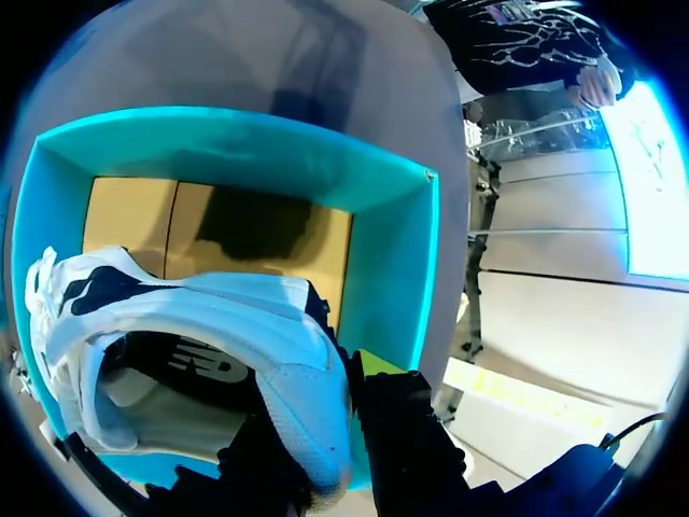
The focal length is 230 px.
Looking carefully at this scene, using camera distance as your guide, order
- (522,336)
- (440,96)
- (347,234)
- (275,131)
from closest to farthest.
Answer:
1. (275,131)
2. (347,234)
3. (440,96)
4. (522,336)

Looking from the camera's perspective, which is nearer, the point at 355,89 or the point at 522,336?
the point at 355,89

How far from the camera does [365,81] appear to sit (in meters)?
0.279

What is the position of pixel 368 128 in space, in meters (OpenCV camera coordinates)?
(0.037, -0.193, 0.285)

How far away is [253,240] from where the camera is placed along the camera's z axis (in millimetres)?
231

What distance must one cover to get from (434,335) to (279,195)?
0.322m

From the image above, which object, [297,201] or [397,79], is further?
[397,79]

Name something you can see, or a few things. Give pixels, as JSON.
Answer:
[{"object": "brown cardboard floor", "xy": [130, 215]}]

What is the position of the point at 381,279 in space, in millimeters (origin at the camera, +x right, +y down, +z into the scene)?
(35, 14, 202)

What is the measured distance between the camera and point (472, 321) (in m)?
1.531

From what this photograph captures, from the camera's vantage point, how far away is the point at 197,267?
20.7 cm

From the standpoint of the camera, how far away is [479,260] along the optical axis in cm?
142.4

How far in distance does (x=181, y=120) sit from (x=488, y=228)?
1.856m

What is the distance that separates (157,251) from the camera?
7.37 inches

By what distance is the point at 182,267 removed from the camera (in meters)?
0.200

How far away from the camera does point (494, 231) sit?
4.220ft

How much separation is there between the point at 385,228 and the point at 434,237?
60 millimetres

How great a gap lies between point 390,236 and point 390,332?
0.082m
